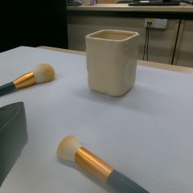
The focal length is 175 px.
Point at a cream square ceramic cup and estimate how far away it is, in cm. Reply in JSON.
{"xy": [111, 62], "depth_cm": 29.7}
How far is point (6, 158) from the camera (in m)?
0.07
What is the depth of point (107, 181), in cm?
17.7
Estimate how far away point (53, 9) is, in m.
1.37
